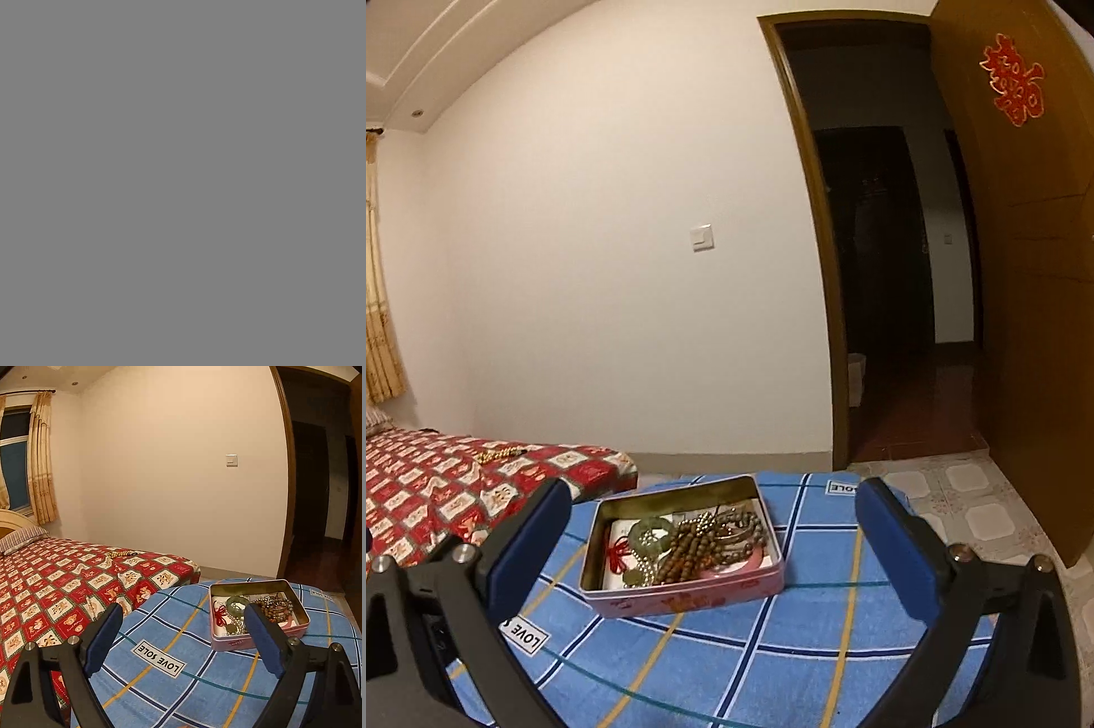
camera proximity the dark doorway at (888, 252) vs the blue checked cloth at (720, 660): blue checked cloth
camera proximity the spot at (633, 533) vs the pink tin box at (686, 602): pink tin box at (686, 602)
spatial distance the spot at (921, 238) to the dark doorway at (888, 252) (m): 0.34
